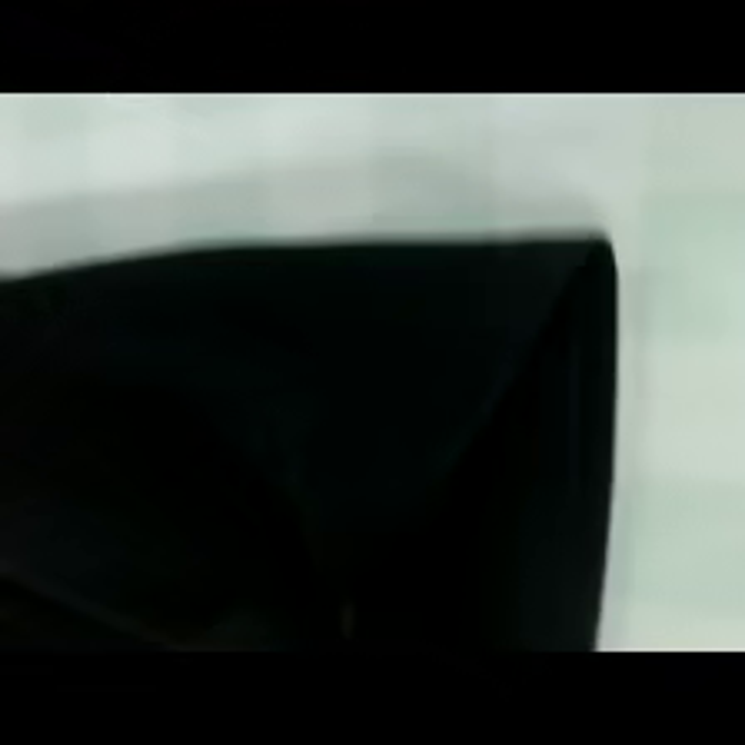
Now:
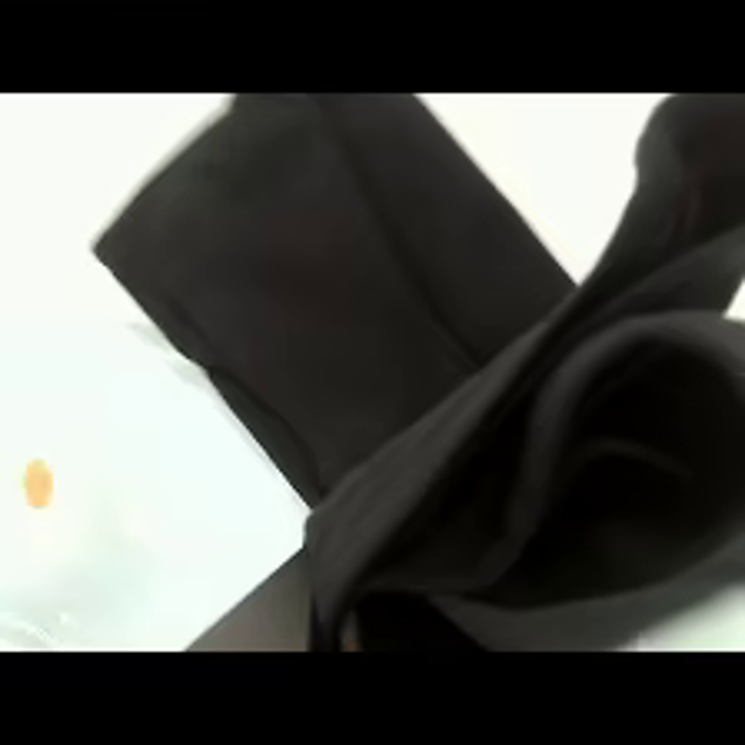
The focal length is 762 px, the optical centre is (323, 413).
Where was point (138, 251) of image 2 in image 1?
out of view
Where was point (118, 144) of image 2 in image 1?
out of view
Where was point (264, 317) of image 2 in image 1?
out of view
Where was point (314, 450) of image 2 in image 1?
out of view
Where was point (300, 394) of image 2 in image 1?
out of view
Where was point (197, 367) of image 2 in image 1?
out of view
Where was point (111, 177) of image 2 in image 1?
out of view
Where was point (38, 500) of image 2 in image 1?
out of view
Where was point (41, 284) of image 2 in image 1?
out of view
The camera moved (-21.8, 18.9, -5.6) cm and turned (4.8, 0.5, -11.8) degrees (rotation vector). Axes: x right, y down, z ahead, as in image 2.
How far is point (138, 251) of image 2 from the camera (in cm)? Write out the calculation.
Same point in image 1: out of view, so can't triangulate
Estimated depth: about 53.6 cm
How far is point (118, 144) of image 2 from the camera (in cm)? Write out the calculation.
Same point in image 1: out of view, so can't triangulate
Estimated depth: about 54.9 cm
